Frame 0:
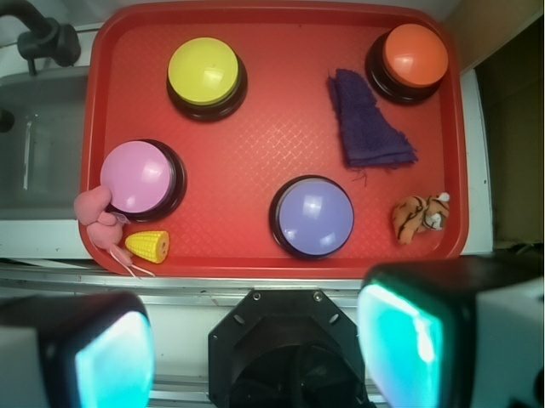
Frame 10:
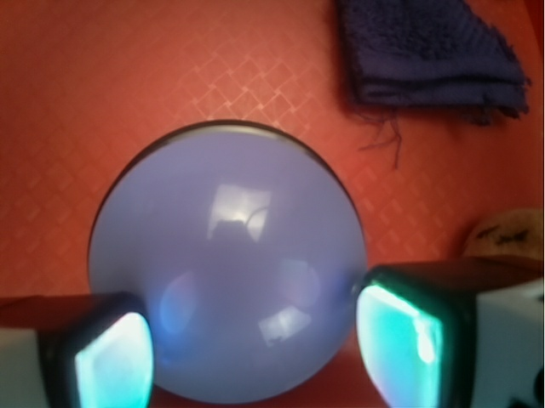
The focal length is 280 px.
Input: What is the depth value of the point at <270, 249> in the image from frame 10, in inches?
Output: 2.6
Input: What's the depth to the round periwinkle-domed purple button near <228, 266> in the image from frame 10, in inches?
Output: 2.5
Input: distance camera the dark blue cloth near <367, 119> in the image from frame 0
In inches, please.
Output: 11.1
